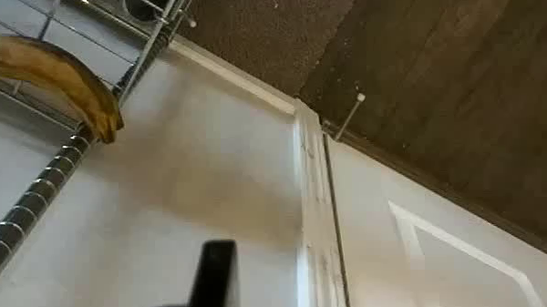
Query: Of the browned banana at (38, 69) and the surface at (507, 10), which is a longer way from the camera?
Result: the surface at (507, 10)
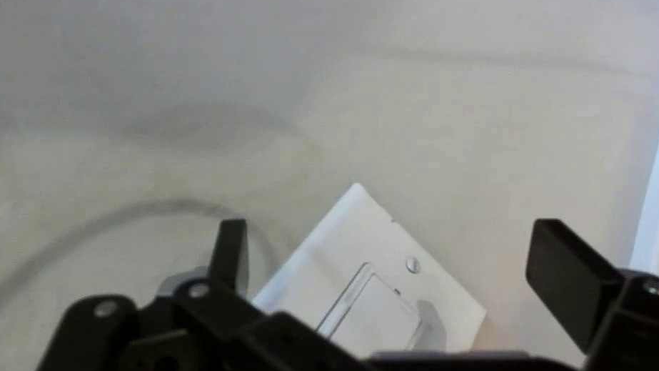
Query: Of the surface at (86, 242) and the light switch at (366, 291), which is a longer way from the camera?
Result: the light switch at (366, 291)
